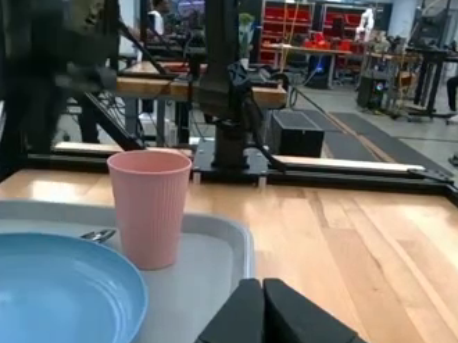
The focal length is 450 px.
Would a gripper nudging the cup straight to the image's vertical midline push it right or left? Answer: Right
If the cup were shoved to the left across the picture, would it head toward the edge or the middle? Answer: The edge
